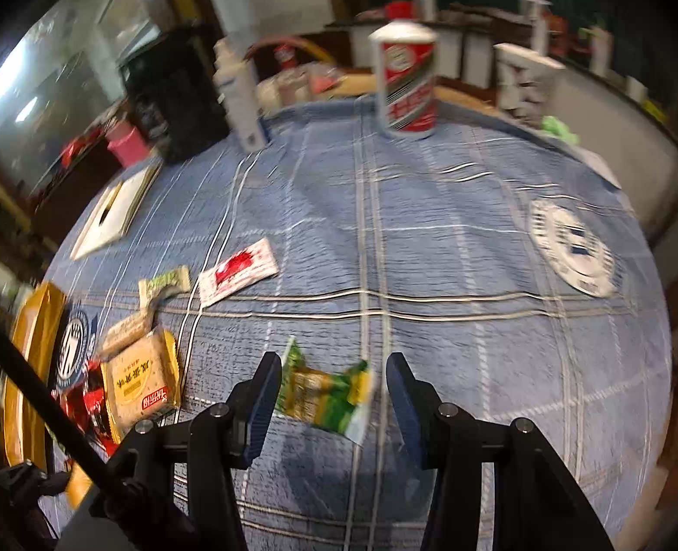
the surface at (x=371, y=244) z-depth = 8.5 inches.
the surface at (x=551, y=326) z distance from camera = 6.0 inches.
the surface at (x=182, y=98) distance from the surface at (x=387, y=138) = 12.4 inches.
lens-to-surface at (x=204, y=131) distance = 13.9 inches.
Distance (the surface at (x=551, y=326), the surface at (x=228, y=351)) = 9.6 inches.
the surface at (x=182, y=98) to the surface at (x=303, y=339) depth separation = 4.6 inches.
